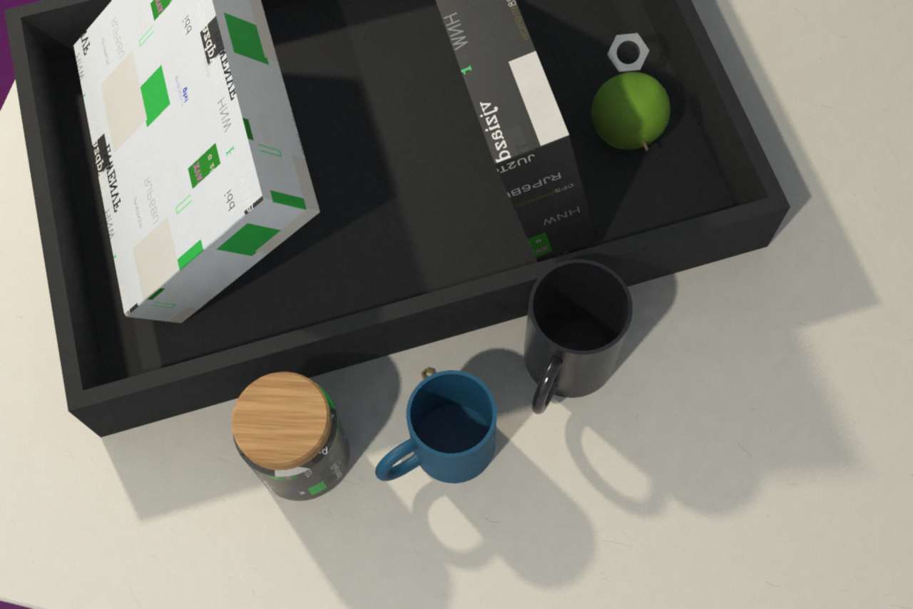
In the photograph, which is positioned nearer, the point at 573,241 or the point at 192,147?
the point at 192,147

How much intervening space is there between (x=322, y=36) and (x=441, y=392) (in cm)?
40.0

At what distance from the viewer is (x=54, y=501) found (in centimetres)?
86.0

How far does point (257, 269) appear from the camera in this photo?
93.5 cm

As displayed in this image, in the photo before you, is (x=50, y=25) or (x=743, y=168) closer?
(x=743, y=168)

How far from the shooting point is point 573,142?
97.8 cm

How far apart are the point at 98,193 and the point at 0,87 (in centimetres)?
101.3

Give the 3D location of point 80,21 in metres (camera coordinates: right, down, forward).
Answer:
(-0.352, -0.265, 0.984)

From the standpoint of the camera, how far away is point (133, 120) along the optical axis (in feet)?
2.95

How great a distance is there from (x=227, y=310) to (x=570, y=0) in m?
0.45

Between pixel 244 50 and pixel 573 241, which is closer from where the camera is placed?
pixel 244 50

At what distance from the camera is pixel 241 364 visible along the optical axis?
827 mm

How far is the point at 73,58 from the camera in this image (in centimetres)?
102.6

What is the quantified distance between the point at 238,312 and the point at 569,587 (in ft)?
1.20

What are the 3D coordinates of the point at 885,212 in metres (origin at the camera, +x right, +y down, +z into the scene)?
(0.386, -0.083, 0.946)

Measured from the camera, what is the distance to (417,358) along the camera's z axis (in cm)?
90.2

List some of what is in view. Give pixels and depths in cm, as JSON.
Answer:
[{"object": "box", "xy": [190, 147], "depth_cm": 83.9}]

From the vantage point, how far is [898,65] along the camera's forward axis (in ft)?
3.30
